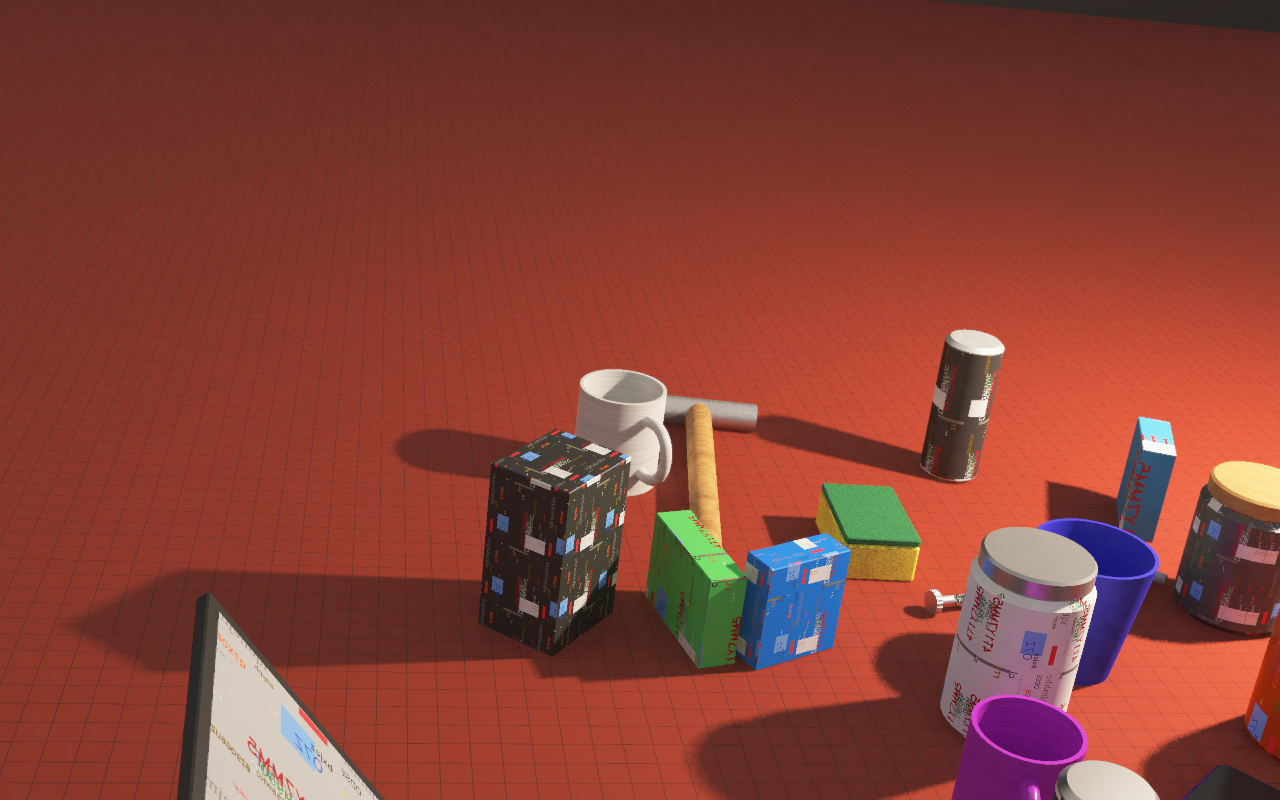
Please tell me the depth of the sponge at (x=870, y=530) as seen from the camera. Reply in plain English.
It's roughly 4.1ft from the lens.
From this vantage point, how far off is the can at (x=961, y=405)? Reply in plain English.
The camera is 4.6ft from the can at (x=961, y=405).
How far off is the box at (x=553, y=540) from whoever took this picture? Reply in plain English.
Roughly 3.5ft from the viewpoint.
